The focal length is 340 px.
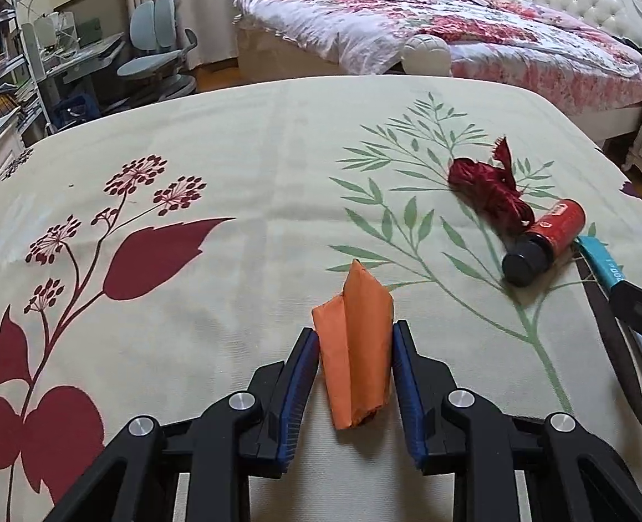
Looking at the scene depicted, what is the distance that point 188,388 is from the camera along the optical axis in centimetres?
12.8

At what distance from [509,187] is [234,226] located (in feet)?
0.536

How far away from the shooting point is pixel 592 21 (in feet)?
3.983

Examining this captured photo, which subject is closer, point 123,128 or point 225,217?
point 225,217

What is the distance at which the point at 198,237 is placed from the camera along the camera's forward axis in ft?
0.610

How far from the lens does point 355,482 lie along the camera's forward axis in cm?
10.1

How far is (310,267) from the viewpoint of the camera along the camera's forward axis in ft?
0.547

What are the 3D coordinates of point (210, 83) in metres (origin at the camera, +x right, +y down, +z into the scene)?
(-0.844, -1.294, 2.179)

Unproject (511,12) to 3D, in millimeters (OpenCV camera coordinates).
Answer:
(987, -1336, 1243)

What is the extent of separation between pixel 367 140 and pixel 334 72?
528mm

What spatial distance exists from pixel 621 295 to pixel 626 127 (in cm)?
178.0

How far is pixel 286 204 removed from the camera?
7.86 inches

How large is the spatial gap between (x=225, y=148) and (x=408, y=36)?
499 millimetres

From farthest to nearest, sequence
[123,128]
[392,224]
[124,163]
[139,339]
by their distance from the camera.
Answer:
1. [123,128]
2. [124,163]
3. [392,224]
4. [139,339]

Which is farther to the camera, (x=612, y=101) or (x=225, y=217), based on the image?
(x=612, y=101)

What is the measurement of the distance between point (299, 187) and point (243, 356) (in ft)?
0.373

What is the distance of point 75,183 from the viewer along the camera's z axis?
0.817 feet

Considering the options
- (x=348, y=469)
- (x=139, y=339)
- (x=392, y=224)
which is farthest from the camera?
(x=392, y=224)

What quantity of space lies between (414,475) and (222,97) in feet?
1.225

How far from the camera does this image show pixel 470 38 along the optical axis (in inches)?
22.76

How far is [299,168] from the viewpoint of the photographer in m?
0.224

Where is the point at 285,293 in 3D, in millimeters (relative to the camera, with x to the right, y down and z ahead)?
(-17, 15, 157)

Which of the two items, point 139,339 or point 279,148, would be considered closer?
point 139,339
